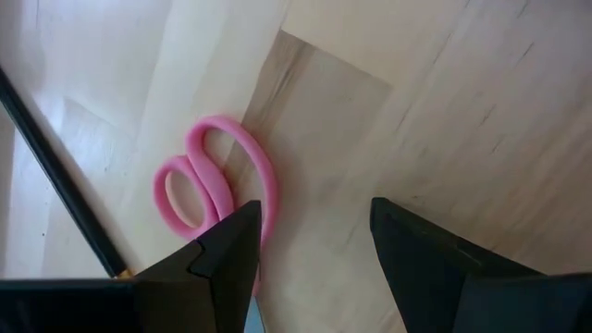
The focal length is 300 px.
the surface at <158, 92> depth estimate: 13.4 cm
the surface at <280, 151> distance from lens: 12.1 cm
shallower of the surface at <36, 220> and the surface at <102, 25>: the surface at <102, 25>
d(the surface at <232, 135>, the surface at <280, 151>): 2.0 cm
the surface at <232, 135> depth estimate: 12.0 cm
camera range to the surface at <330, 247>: 12.6 cm
